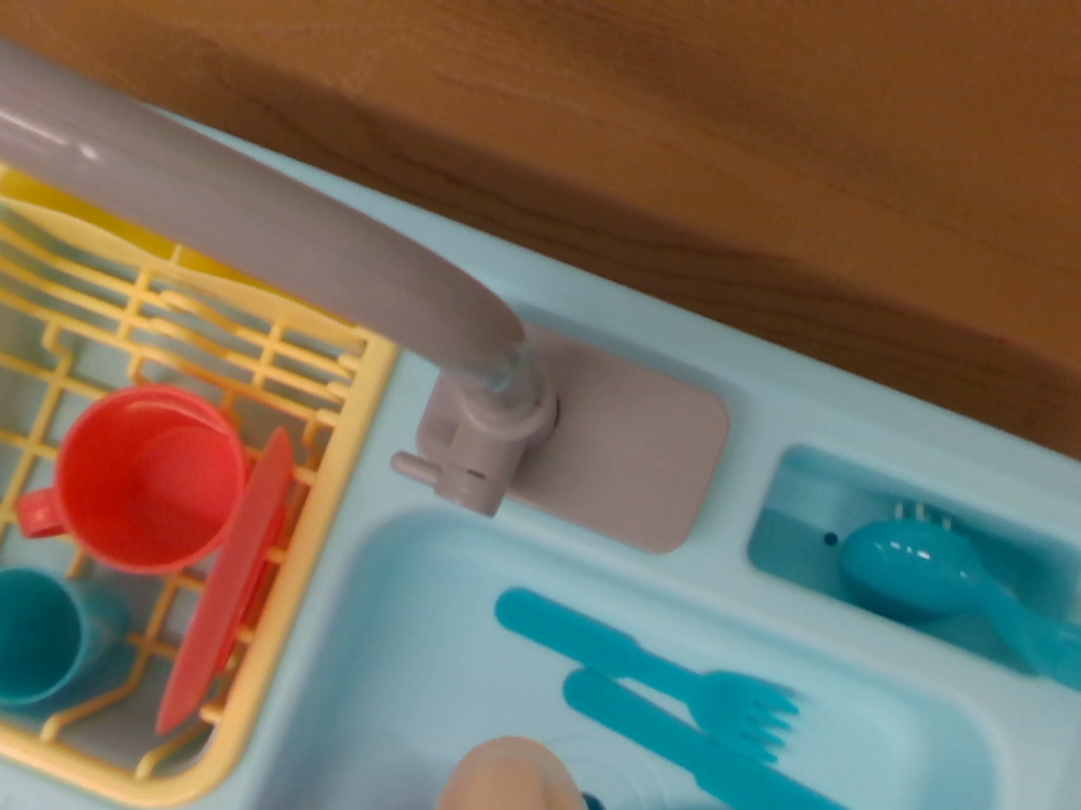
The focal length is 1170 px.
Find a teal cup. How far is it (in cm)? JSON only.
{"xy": [29, 632], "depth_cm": 39.0}
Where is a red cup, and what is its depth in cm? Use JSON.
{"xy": [148, 484], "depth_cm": 40.7}
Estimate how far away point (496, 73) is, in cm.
46.3
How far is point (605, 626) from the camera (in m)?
0.407
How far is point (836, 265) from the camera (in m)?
0.455
